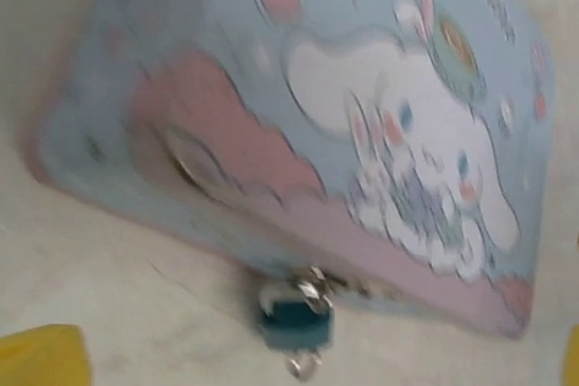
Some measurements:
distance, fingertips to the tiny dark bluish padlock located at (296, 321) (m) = 0.10
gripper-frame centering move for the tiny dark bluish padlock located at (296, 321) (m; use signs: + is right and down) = (-0.01, 0.07)
